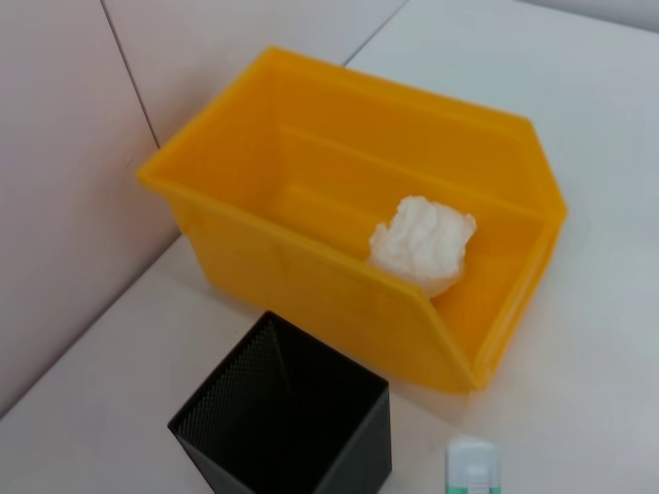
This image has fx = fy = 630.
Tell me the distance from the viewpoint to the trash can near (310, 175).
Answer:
Around 47 cm
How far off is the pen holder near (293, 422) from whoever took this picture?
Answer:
Around 36 cm
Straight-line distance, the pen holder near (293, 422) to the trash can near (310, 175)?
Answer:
Around 19 cm
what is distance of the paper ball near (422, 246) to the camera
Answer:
Around 38 cm
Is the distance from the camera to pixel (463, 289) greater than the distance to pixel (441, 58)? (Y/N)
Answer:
N
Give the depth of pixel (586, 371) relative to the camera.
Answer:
Around 38 cm
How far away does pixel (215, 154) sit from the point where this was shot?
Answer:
Around 40 cm
